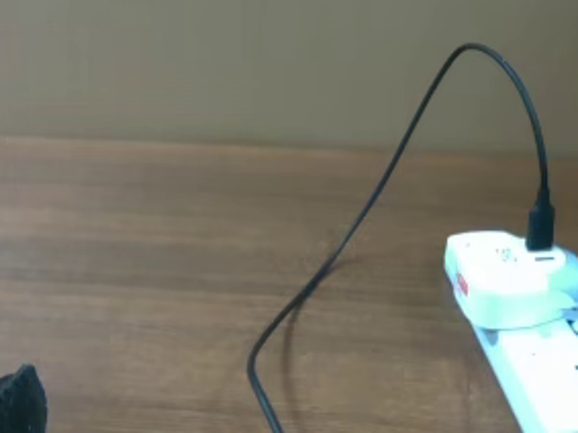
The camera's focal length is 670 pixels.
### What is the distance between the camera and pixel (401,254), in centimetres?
Approximately 47.8 cm

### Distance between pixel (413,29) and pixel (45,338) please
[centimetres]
Approximately 38.9 cm

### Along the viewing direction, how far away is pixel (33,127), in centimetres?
Approximately 67.5 cm

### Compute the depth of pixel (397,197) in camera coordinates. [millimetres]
Approximately 554 mm

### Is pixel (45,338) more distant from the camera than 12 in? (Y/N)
Y

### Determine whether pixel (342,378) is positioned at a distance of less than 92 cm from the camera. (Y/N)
Y

